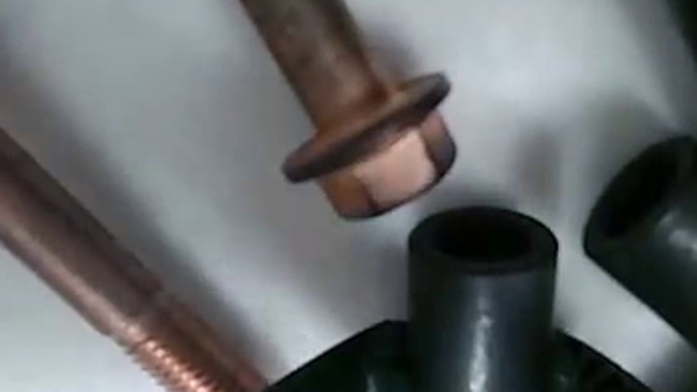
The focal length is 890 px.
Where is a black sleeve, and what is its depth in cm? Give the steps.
Position in the image: (484, 307)
Edges: (410, 355), (549, 355)
Size in the image = 549 − 410 = 139 px
Actual size ≈ 1.7 cm
Depth = focal length × actual size / size in the image = 890 × 1.7 / 139 = 10.9 cm
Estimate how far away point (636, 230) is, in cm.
9.7
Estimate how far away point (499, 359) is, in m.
0.104
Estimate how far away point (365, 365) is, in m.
0.111
